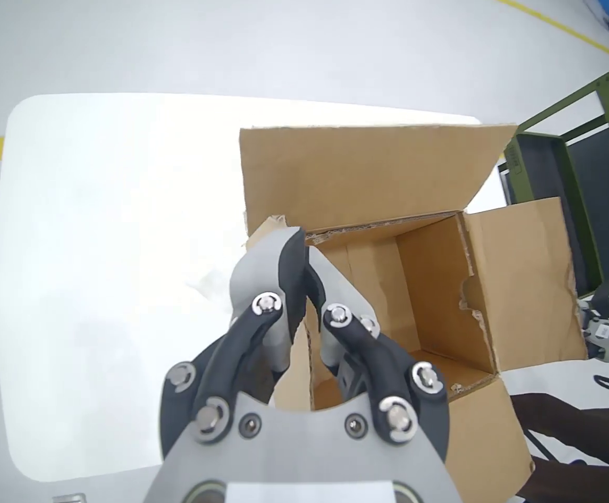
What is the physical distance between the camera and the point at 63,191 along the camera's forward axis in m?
0.365

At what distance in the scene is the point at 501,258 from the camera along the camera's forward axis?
33.3cm

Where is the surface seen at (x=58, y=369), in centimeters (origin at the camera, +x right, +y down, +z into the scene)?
(-34.8, 16.7, 33.0)

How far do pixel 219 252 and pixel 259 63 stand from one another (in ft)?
3.963

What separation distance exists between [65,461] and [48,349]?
0.522ft

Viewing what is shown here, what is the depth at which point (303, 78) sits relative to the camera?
124.3 centimetres

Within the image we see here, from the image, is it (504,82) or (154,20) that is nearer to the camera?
(154,20)

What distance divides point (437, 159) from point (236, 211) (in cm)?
31.2

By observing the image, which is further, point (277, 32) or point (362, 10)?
point (362, 10)

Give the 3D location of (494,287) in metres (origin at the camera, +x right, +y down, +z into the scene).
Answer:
(0.261, 0.050, 0.332)

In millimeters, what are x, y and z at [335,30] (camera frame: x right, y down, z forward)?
(177, -1256, 1353)

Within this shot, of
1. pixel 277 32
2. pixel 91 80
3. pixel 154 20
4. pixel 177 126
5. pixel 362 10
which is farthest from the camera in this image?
pixel 362 10

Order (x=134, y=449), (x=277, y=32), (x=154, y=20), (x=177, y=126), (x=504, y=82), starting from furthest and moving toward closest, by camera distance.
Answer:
1. (x=504, y=82)
2. (x=277, y=32)
3. (x=154, y=20)
4. (x=177, y=126)
5. (x=134, y=449)

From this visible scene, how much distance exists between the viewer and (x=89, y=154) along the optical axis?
15.05 inches

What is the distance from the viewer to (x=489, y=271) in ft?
1.095

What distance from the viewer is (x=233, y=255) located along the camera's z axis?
0.419m

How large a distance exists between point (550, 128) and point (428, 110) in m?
1.081

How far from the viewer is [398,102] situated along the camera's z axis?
1.389 meters

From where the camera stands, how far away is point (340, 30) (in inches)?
53.54

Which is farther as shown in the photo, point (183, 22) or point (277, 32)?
point (277, 32)

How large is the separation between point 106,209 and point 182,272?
0.505 feet

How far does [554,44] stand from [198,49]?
3307 mm

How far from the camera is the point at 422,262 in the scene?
16.55 inches
